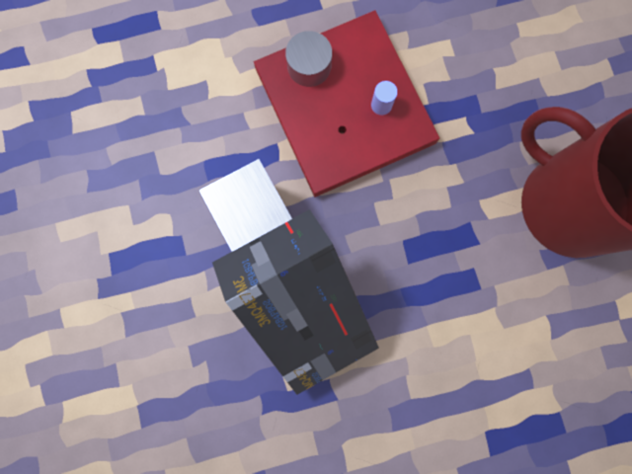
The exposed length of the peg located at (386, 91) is 1 in.
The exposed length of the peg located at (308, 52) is 1 in.
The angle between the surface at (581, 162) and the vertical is 0 degrees.
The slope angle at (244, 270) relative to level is 41 degrees.
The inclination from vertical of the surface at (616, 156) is 0 degrees.
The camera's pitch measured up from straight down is 8 degrees.
